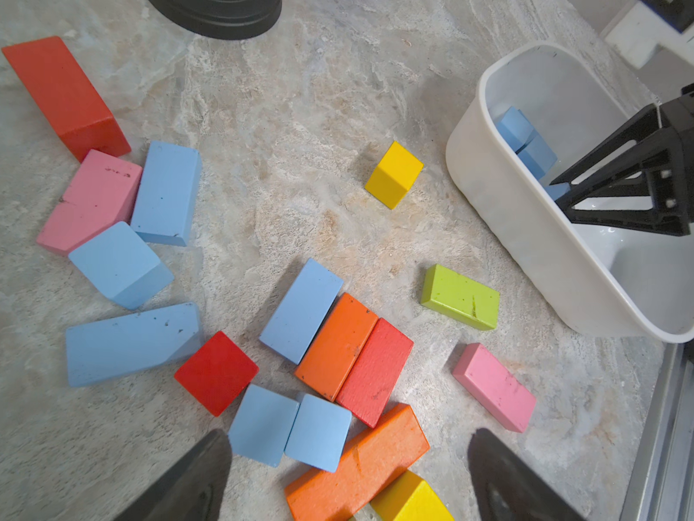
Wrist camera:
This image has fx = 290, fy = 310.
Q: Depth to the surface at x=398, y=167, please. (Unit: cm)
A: 21.7
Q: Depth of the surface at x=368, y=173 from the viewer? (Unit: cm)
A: 24.4
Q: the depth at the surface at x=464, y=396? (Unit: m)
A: 0.209
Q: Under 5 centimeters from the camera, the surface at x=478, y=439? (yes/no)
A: No
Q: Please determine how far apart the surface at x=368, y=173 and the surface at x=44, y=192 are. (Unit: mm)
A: 207
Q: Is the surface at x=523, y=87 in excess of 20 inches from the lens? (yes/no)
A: No
